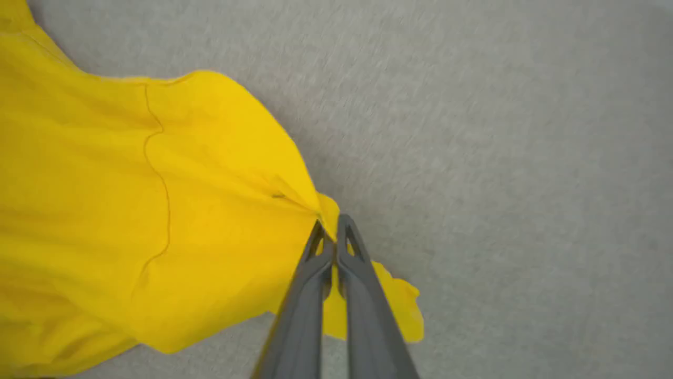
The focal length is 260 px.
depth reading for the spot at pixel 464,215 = 17.0 centimeters
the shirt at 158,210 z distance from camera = 15.2 centimeters
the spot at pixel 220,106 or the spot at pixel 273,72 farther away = The spot at pixel 273,72
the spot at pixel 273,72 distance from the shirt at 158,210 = 11.3 centimeters
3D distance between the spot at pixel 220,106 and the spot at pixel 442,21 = 18.0 centimeters
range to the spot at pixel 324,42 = 18.3 centimeters
